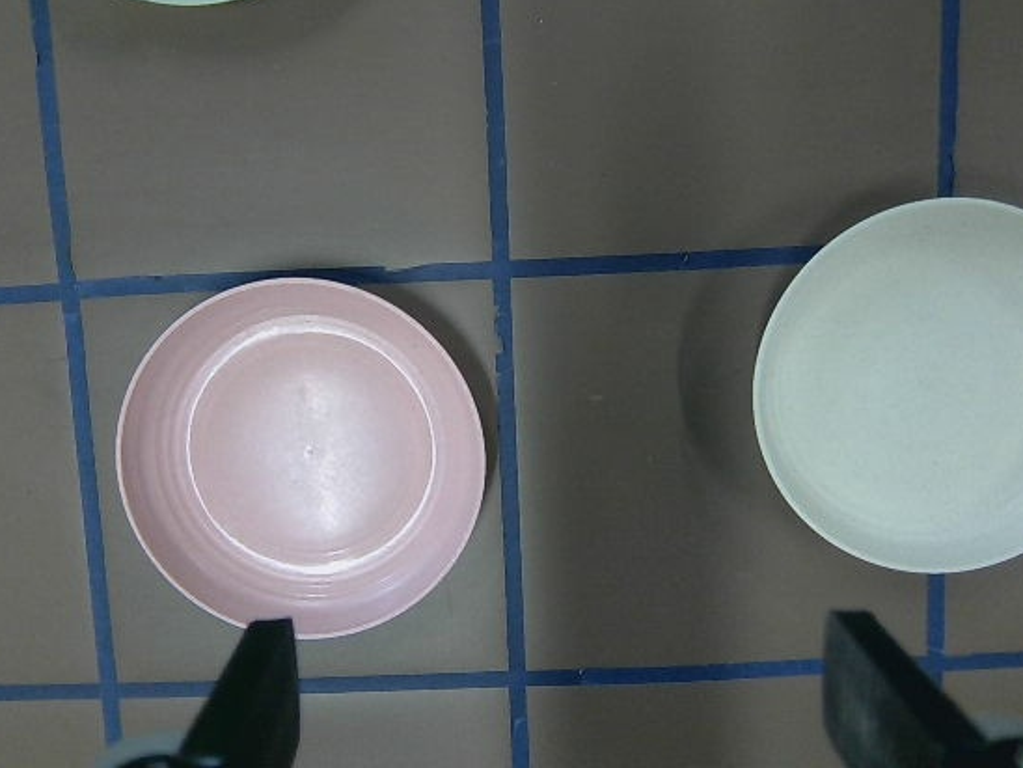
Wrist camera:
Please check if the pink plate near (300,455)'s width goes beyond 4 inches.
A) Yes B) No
A
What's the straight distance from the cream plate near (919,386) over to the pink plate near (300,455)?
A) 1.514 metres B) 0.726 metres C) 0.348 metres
C
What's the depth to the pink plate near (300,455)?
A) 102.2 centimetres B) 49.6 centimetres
B
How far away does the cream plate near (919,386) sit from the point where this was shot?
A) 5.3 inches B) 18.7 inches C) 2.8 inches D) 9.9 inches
B
